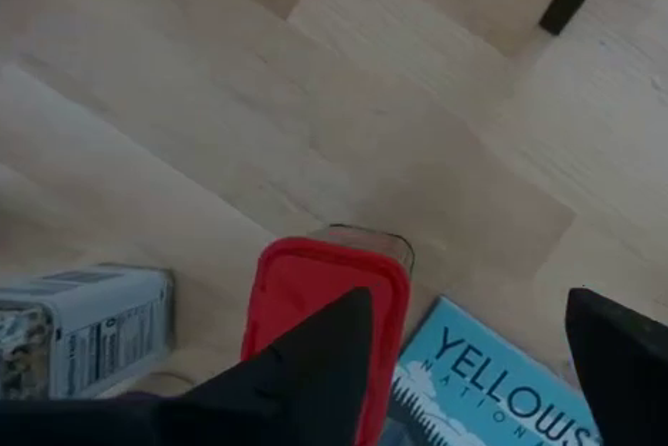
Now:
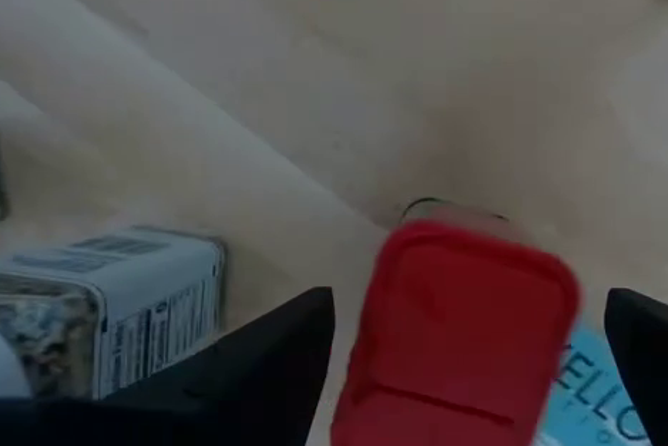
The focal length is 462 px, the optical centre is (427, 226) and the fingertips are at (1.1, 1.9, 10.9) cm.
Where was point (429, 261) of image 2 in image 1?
[292, 267]
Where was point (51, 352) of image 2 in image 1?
[17, 353]
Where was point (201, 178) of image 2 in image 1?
[153, 222]
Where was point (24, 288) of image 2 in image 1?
out of view
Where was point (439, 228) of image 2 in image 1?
[298, 243]
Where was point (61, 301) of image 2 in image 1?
[25, 315]
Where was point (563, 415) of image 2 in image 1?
[461, 399]
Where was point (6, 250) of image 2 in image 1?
out of view
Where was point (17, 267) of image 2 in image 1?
out of view
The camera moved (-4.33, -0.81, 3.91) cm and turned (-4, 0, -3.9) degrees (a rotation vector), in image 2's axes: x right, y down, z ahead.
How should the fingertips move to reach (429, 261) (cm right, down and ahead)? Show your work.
Match in image 1: (292, 267)
Lens distortion: small
With the camera's turn undone = (292, 267) rotated by (4, 0, 3.9) degrees = (291, 225)
Disparity in x = 291 - 429 = -138 px
Pixels from centre = 291 - 427 = -136 px
Depth = (focal length · move right - pixels from centre · move ahead) / disparity = (462 · (-4.33) - (-136) · 3.91) / (-138) = (-2000.46 - (-531.76)) / (-138) = -1468.7 / (-138) = 10.6 cm
Right of the camera = (x - centre x) · depth / focal length = (429 - 427) · 10.6 / 462 = 0.0 cm
Down from the camera = (y - centre y) · depth / focal length = (261 - 226) · 10.6 / 462 = 0.8 cm
From the fingertips = (right, down, depth) - fingertips = (0.0, 0.8, 10.6) - (1.1, 1.9, 10.9) = (-1.1, -1.1, -0.3) cm
Between the fingers? maybe
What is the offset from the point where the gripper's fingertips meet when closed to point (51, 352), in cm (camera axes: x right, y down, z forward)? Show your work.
Match in image 1: (17, 353)
Lens distortion: small
With the camera's turn undone = (17, 353) rotated by (4, 0, 3.9) degrees = (16, 291)
Disparity in y = 291 - 352 = -61 px
Pixels from centre = 291 - 226 = 65 px
Depth = (focal length · move down - pixels from centre · move ahead) / disparity = (462 · (-0.81) - 65 · 3.91) / (-61) = (-374.22 - 254.15) / (-61) = -628.37 / (-61) = 10.3 cm
Right of the camera = (x - centre x) · depth / focal length = (51 - 427) · 10.3 / 462 = -8.4 cm
Down from the camera = (y - centre y) · depth / focal length = (352 - 226) · 10.3 / 462 = 2.8 cm
From the fingertips = (right, down, depth) - fingertips = (-8.4, 2.8, 10.3) - (1.1, 1.9, 10.9) = (-9.5, 0.9, -0.6) cm
Between the fingers? no
